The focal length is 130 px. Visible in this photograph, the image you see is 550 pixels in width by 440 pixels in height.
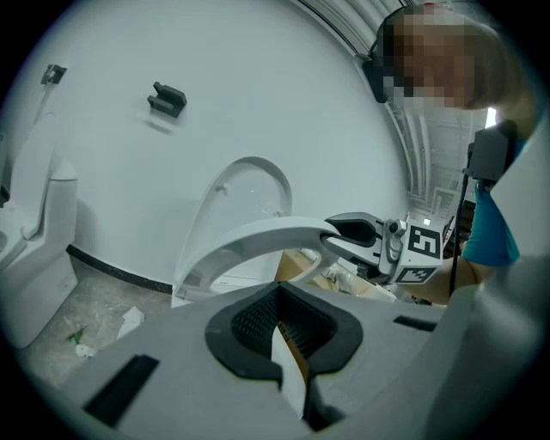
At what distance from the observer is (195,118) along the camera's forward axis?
0.478 meters

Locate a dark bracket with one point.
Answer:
[167,99]

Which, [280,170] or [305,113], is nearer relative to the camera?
[280,170]

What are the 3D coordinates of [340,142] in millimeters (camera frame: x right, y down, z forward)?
(516, -609, 885)

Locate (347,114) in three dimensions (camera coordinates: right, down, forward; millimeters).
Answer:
(610, -886, 848)

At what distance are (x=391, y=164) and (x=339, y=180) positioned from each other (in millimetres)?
1352

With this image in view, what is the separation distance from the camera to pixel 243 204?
1.586 feet

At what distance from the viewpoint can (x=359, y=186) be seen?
1139mm

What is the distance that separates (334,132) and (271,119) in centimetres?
52.5

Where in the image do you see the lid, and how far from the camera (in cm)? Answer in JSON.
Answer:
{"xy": [247, 192], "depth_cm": 48.4}

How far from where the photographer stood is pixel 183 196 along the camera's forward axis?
56.8 centimetres

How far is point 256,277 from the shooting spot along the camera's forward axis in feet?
1.806

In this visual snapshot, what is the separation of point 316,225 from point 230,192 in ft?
1.151

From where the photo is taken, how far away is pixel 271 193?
541mm

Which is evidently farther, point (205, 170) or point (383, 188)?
point (383, 188)

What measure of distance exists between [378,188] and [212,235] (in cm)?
183.3

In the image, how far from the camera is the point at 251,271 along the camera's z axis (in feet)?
1.754

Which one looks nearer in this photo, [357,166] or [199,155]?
[199,155]

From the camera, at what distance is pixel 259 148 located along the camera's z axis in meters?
0.659
